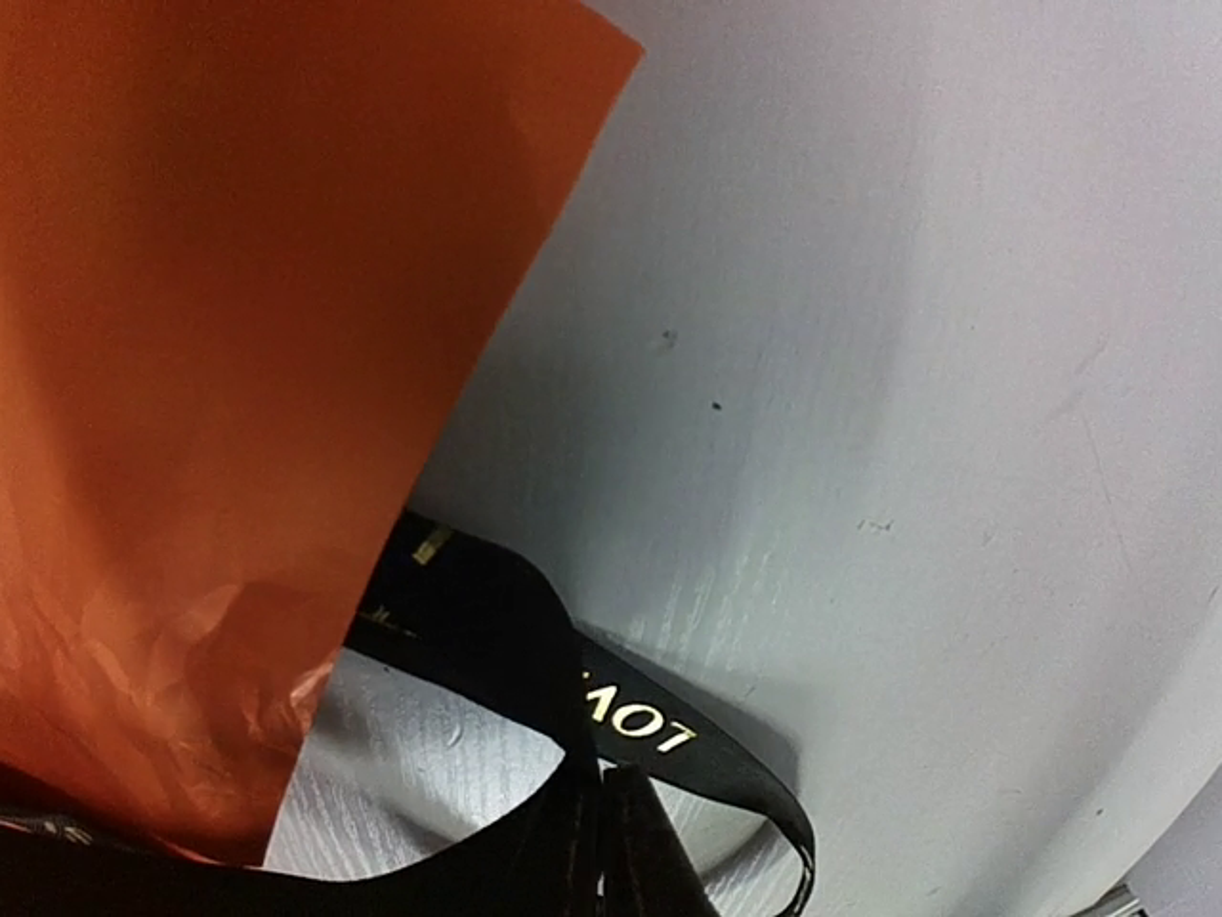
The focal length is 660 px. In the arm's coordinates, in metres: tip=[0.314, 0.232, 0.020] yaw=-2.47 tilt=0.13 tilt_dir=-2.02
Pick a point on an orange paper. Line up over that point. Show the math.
Orange paper: pixel (180, 602)
Where the gripper would land: (598, 716)
Error right in the picture ≈ -0.053 m
Error up in the picture ≈ 0.042 m
Picture right, in the arm's axes = (cos(yaw), sin(yaw)) = (cos(-2.47), sin(-2.47)) = (-0.783, -0.622)
Picture up, in the arm's axes = (-sin(yaw), cos(yaw)) = (0.622, -0.783)
Move = error right × picture right + error up × picture up = -0.053 × (-0.783, -0.622) + 0.042 × (0.622, -0.783) = (0.068, 0.000) m
Target = tip + move = (0.314, 0.232) + (0.068, 0.000) = (0.382, 0.232) m
Distance to move = √(0.068² + 0.000²) = 0.068 m
Lined up to begin with (within 0.02 m)? 0.068 ≥ 0.02, so no
